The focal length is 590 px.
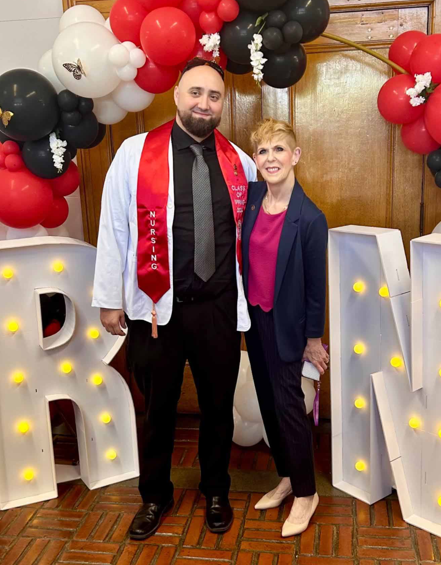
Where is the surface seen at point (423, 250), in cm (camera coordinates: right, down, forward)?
(77, -12, 223)

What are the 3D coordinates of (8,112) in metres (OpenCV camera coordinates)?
(-0.88, -0.70, 2.43)

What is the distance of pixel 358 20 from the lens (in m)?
3.00

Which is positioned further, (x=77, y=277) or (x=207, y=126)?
(x=77, y=277)

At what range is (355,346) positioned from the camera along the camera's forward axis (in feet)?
8.45

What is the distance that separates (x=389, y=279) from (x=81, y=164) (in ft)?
6.26

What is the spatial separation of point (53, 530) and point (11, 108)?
5.80 ft

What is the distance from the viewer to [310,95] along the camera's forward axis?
313 centimetres

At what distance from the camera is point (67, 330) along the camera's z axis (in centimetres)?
274

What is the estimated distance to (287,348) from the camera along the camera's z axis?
2.30 meters

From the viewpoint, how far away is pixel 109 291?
7.72 feet

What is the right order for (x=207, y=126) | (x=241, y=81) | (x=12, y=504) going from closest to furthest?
1. (x=207, y=126)
2. (x=12, y=504)
3. (x=241, y=81)

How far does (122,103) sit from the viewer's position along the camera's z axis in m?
2.66

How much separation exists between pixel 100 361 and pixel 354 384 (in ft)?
3.87

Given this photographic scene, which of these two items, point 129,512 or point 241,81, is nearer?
point 129,512

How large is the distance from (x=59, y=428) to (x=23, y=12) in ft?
7.67

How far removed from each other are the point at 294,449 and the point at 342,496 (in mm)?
449

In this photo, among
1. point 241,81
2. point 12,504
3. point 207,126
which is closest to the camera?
point 207,126

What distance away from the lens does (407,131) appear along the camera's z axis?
8.82 ft

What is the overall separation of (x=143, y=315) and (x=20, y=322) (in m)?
0.64

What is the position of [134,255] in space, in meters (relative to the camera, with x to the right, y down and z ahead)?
(-0.34, -0.11, 2.34)

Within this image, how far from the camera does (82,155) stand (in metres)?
3.35

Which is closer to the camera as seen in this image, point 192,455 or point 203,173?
point 203,173
